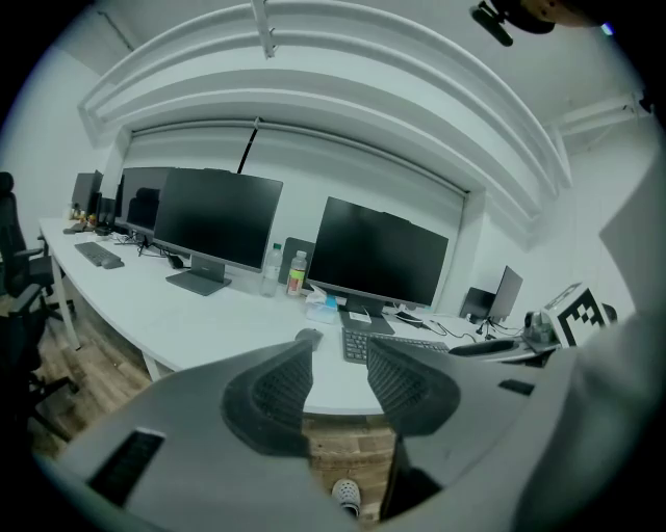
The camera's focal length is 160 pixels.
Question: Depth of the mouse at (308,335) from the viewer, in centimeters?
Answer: The camera is 39.7 cm from the mouse at (308,335).

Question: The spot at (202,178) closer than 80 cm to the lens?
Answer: yep

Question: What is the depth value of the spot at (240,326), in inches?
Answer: 14.7 in from the camera.

